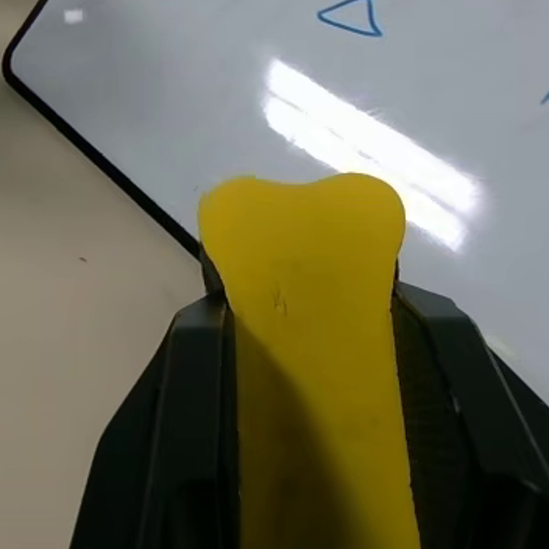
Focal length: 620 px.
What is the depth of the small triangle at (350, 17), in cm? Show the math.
Actual size ≈ 1.3 cm
Opposite edges: (324, 22), (373, 14)
Size in the image = √((373 - 324)² + (22 - 14)²) = 50 px
Distance = focal length × actual size / size in the image = 620 × 1.3 / 50 = 16.1 cm
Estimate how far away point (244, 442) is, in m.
0.087
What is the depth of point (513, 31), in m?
0.146
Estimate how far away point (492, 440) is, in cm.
6.4
